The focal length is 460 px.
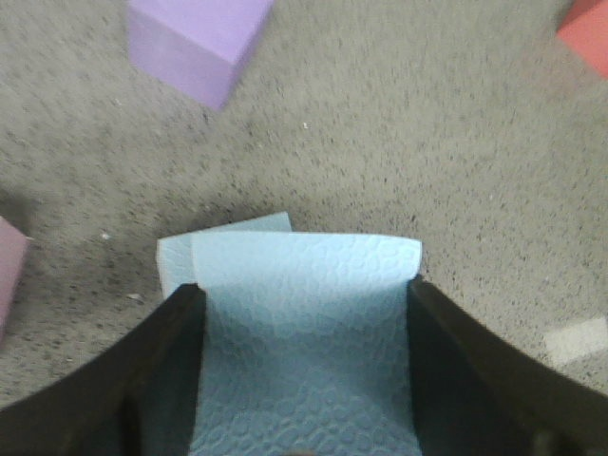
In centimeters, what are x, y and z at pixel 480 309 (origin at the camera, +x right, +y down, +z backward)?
(11.8, 6.9, -31.5)

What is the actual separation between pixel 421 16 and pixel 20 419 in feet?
1.217

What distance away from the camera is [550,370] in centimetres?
7.7

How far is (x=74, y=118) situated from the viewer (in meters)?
0.262

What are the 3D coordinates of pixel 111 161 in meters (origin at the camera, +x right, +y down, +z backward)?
(-0.108, -0.026, -0.261)

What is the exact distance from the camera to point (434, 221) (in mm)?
321

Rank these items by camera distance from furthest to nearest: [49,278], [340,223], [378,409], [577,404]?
1. [340,223]
2. [49,278]
3. [378,409]
4. [577,404]

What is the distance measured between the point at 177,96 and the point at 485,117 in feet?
0.750

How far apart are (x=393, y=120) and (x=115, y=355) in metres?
0.282

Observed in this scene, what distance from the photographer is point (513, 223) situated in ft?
1.121

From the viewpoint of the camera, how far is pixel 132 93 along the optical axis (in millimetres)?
276

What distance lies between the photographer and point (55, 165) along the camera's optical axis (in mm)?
252

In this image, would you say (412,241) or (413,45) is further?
(413,45)

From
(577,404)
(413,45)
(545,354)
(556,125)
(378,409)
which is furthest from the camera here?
(556,125)

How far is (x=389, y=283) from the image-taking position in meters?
0.116

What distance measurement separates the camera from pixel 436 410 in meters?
0.095

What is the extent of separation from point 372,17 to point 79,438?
34.4 cm

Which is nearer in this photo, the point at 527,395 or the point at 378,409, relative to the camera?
the point at 527,395

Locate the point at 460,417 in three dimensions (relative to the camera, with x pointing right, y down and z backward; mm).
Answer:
(28, 38, -85)

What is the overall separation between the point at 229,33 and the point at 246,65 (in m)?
0.063

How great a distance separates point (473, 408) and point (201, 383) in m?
0.061

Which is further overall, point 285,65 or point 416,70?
point 416,70

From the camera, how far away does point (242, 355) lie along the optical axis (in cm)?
11.1
